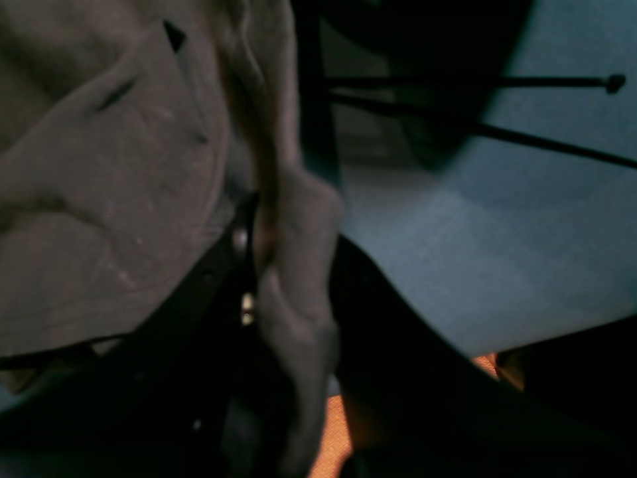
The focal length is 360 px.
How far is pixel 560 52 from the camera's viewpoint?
0.502 feet

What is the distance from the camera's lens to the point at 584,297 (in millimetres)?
162

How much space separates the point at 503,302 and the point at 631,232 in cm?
5.7

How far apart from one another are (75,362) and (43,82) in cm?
11.5

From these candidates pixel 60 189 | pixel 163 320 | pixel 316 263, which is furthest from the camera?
pixel 60 189

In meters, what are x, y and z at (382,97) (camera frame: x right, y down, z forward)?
(0.027, -0.060, 0.157)

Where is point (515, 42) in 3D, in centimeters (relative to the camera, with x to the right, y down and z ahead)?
(7.9, -7.9, 15.3)

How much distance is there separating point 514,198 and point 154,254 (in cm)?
14.7

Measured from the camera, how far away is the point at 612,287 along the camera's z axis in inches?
6.35

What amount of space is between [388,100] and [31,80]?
0.483ft

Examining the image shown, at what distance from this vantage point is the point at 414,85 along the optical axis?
15.6 cm

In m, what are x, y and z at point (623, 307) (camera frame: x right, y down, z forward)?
(0.126, 0.028, 0.162)

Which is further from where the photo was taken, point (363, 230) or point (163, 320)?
point (363, 230)

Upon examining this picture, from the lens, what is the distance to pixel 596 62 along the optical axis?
0.153 meters

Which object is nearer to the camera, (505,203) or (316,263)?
(316,263)

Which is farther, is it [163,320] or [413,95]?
[413,95]

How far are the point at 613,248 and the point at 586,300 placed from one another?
2.4cm

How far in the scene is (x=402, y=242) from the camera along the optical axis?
163 mm

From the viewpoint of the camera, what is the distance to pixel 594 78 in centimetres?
15.4

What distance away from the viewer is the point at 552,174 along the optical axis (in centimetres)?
15.8

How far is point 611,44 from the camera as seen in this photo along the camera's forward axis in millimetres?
152

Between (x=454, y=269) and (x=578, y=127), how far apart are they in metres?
0.074

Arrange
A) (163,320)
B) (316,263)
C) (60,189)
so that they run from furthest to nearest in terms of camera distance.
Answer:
(60,189)
(316,263)
(163,320)
